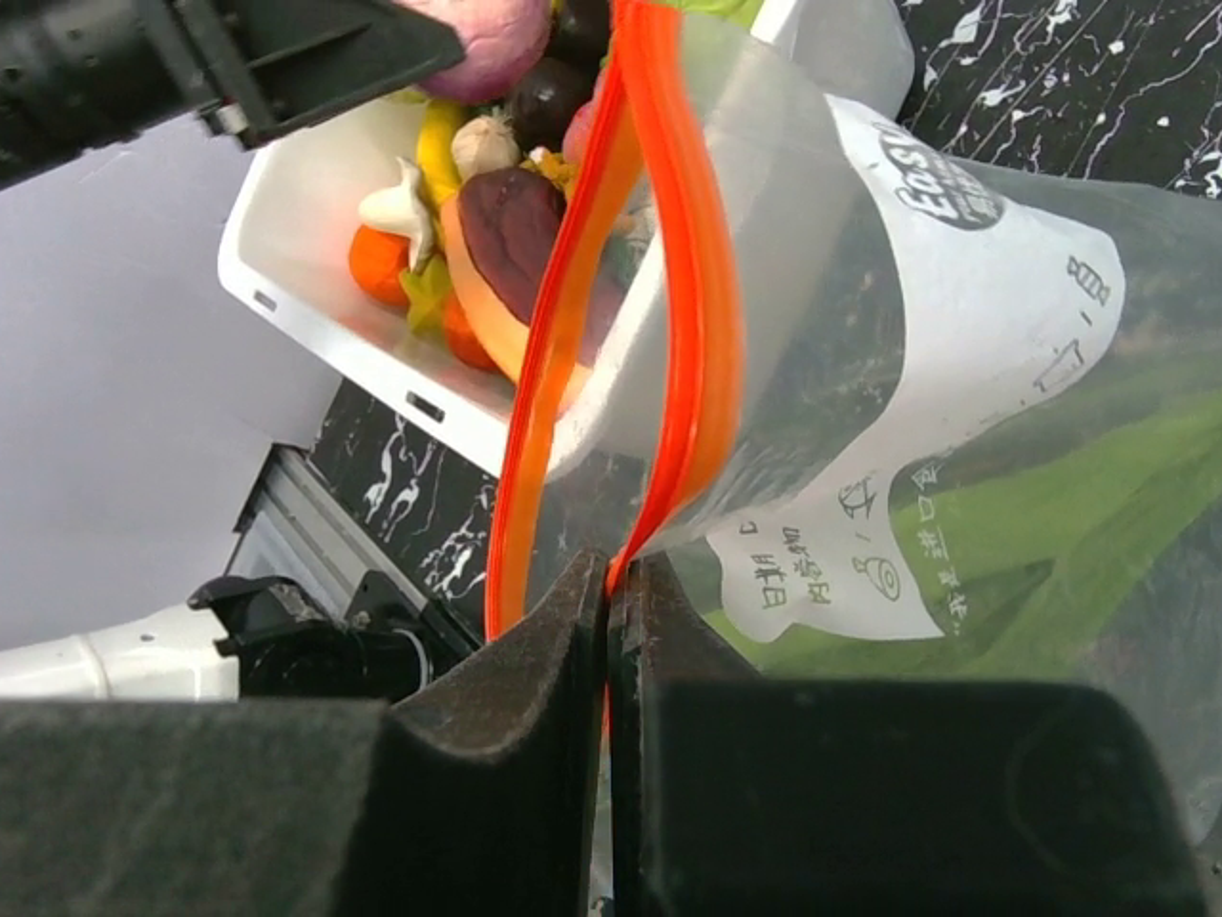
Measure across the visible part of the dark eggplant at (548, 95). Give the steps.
Real size: about 6.1 cm
Opposite edges: (520, 146), (568, 63)
Apparent size = sqrt((568 - 520)^2 + (146 - 63)^2) = 96 px
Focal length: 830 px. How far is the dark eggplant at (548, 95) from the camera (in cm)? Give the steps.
Depth = focal length * real size / apparent size = 830 * 6.1 / 96 = 52.7 cm
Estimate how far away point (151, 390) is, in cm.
67.6
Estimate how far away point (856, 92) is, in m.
0.396
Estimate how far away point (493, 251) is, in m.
0.487
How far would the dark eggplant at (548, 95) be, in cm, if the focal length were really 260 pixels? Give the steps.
Depth = focal length * real size / apparent size = 260 * 6.1 / 96 = 16.5 cm
